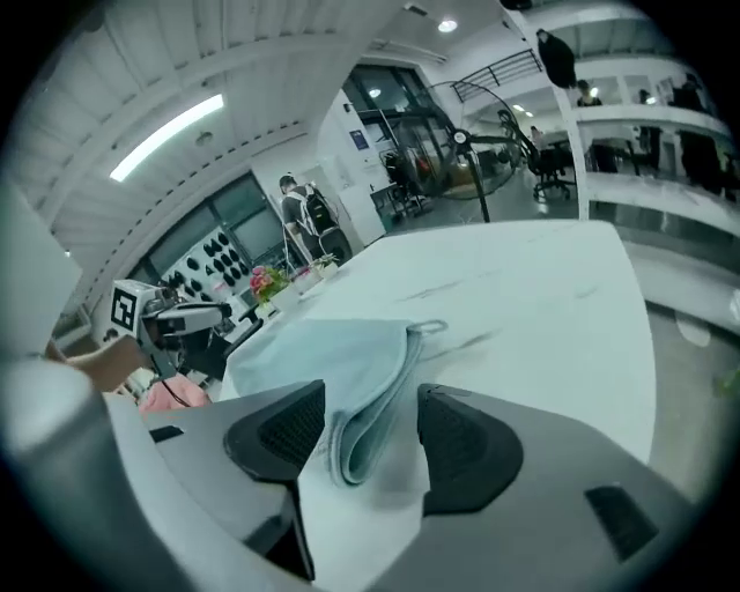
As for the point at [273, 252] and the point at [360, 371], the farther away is the point at [273, 252].
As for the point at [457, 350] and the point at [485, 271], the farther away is the point at [485, 271].
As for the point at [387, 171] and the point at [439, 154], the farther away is the point at [439, 154].
